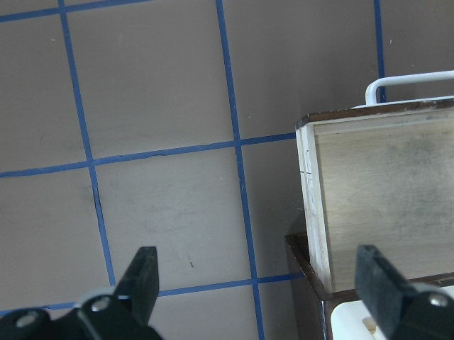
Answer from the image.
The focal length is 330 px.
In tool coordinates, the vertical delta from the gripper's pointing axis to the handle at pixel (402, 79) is 94 mm up.
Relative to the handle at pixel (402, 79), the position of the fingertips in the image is lower.
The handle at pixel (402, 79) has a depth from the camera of 384 mm.
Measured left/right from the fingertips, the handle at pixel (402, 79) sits 180 mm to the right.
